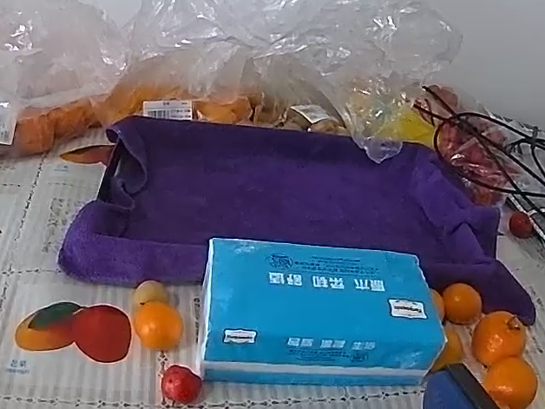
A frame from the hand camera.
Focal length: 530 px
**Question:** Interpolating halfway from the blue tissue pack toward the small orange at pixel x=156, y=319, is the new point to the right or left of where you started?
1. right 2. left
**Answer:** 2

**Question:** If this photo were mirrored horizontally, which would appear on the right, the small orange at pixel x=156, y=319 or the blue tissue pack?
1. the small orange 2. the blue tissue pack
**Answer:** 1

